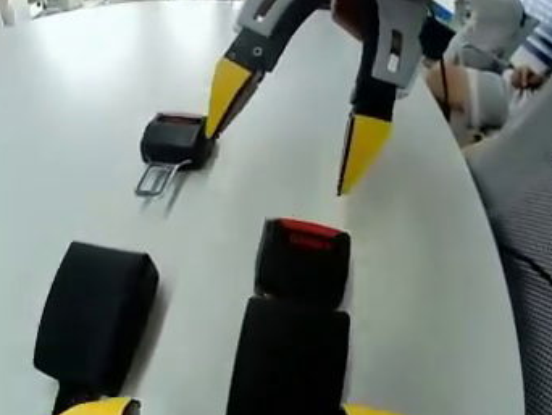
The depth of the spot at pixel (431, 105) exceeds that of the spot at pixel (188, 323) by 20.7 cm.
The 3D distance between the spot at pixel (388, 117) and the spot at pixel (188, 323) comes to 15.9 cm.
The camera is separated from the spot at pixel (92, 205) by 21.0 cm.
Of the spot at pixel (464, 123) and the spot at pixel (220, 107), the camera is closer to the spot at pixel (220, 107).
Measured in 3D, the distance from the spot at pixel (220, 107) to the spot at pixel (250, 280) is 10.2 cm.
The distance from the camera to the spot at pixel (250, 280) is 19.1 cm.
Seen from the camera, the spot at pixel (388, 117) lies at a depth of 18.4 cm.
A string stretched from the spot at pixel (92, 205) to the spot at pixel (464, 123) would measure 112.4 cm.
